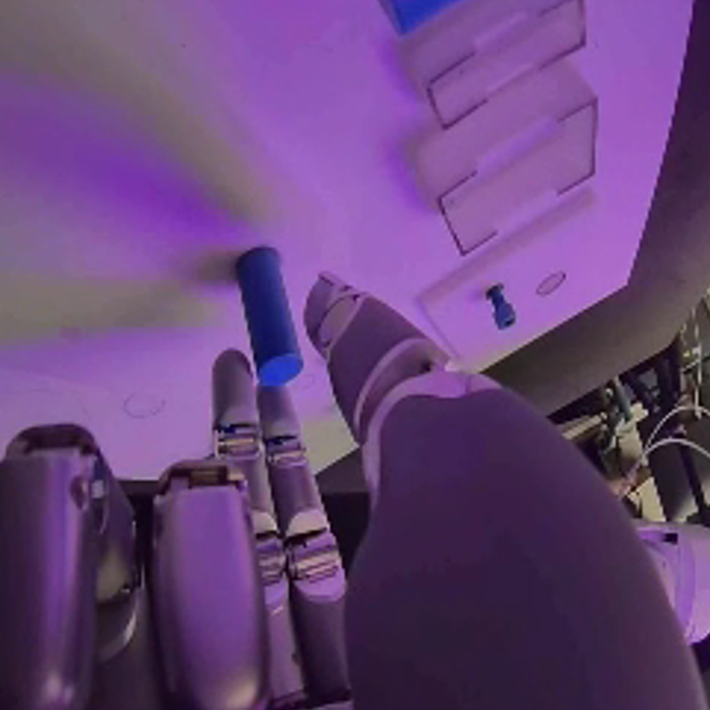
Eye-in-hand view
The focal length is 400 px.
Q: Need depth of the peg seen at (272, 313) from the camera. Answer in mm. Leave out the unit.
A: 131
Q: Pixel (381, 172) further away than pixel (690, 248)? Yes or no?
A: No.
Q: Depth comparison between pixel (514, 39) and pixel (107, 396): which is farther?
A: pixel (107, 396)
